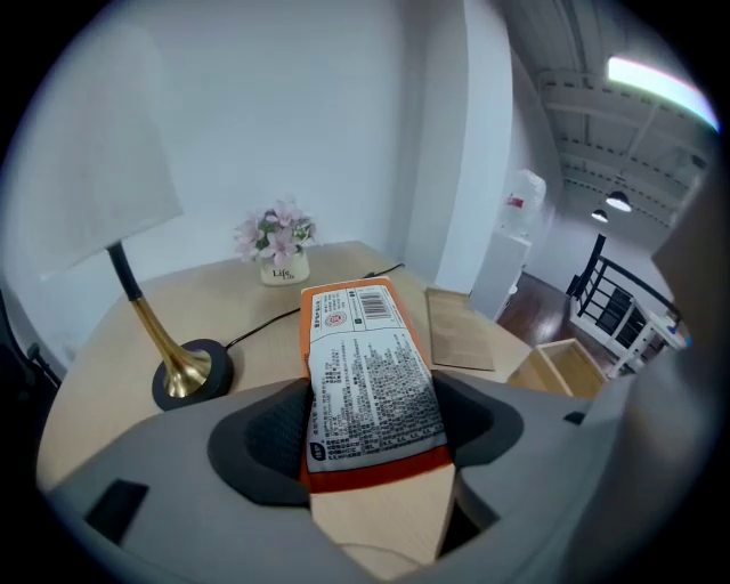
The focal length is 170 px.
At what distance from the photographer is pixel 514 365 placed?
228 mm

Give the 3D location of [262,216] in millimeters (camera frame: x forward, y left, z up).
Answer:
(288, 199, 146)

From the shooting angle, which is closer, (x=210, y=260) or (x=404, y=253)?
(x=210, y=260)

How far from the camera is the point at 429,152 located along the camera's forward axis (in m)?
0.636

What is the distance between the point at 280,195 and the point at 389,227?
20.14 inches

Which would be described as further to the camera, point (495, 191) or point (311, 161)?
point (495, 191)

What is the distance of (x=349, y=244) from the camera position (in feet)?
2.243

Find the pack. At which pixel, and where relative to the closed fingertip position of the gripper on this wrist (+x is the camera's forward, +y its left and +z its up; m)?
(365,376), offset (-0.021, 0.008, 0.006)

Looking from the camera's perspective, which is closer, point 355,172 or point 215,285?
point 215,285

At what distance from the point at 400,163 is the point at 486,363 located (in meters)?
0.820

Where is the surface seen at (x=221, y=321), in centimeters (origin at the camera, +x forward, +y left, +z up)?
(26.8, 27.3, -5.7)

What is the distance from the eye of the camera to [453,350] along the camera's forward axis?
0.259 m

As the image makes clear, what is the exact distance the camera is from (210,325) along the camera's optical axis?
0.830ft

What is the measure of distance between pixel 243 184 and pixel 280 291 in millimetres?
386

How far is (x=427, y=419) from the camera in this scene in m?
0.072

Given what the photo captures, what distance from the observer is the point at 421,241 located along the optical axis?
2.736 ft

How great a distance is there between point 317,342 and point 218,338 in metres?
0.260

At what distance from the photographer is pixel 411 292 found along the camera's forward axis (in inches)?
16.08
